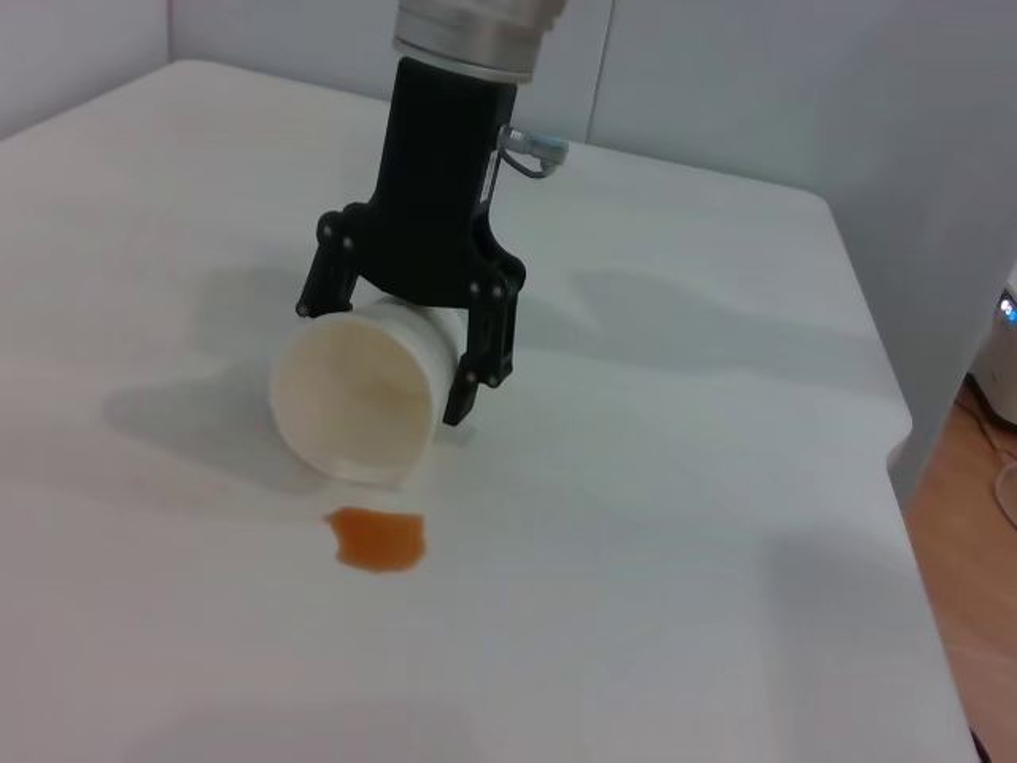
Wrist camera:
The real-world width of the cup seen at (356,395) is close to 7.0 cm.
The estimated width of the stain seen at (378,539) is 3.4 cm.
